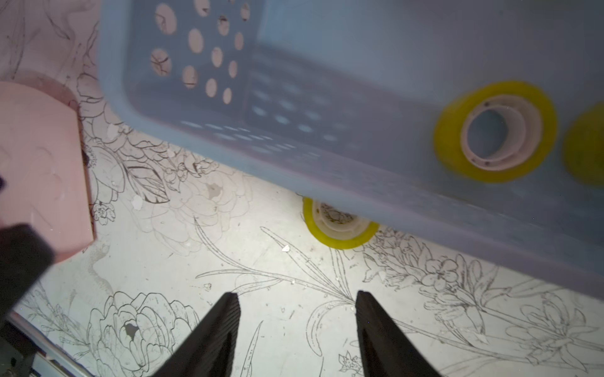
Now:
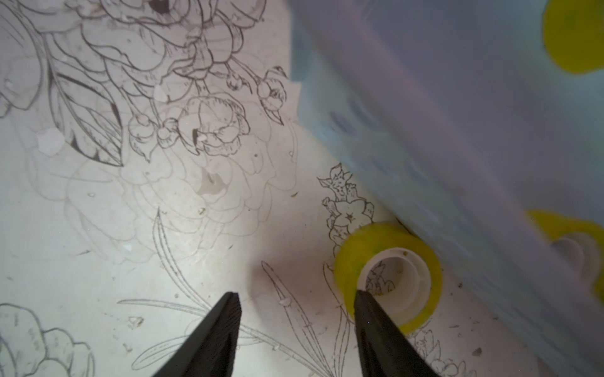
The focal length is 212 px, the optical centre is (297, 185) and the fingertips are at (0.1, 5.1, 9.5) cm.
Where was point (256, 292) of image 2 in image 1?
[265, 248]
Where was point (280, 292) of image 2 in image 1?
[280, 243]
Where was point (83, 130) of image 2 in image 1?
[147, 190]
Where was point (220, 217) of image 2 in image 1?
[226, 208]
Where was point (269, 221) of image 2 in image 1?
[254, 199]
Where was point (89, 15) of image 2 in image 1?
[128, 131]
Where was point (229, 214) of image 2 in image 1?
[230, 204]
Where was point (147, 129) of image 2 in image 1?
[172, 175]
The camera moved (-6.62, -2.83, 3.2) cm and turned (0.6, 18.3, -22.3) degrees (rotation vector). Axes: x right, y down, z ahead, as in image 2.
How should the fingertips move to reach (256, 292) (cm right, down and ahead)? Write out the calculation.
Same point in image 1: (265, 248)
Lens distortion: small
Without the rotation = (265, 248) rotated by (-0.6, -18.3, 22.3) degrees = (165, 225)
Shift in x = 165 − 256 = -91 px
Pixels from centre = 165 − 297 = -132 px
Depth = (focal length × move right − pixels from centre × move ahead) ÷ shift = (212 × (-6.62) − (-132) × 3.2) ÷ (-91) = (-1403.44 − (-422.4)) ÷ (-91) = -981.04 ÷ (-91) = 10.8 cm
Right of the camera ≈ -2.1 cm
Down from the camera ≈ 5.0 cm
From the fingertips = (right, down, depth) − fingertips = (-2.1, 5.0, 10.8) − (0.1, 5.1, 9.5) = (-2.2, -0.1, 1.3) cm
Between the fingers? maybe
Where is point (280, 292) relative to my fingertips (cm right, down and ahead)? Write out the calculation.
Same point in image 1: (280, 243)
Lens distortion: small
Without the rotation = (280, 243) rotated by (-0.6, -18.3, 22.3) degrees = (185, 225)
Shift in x = 185 − 280 = -95 px
Pixels from centre = 185 − 297 = -112 px
Depth = (focal length × move right − pixels from centre × move ahead) ÷ shift = (212 × (-6.62) − (-112) × 3.2) ÷ (-95) = (-1403.44 − (-358.4)) ÷ (-95) = -1045.04 ÷ (-95) = 11.0 cm
Right of the camera ≈ -0.9 cm
Down from the camera ≈ 5.1 cm
From the fingertips = (right, down, depth) − fingertips = (-0.9, 5.1, 11.0) − (0.1, 5.1, 9.5) = (-1.0, 0.0, 1.5) cm
Between the fingers? maybe
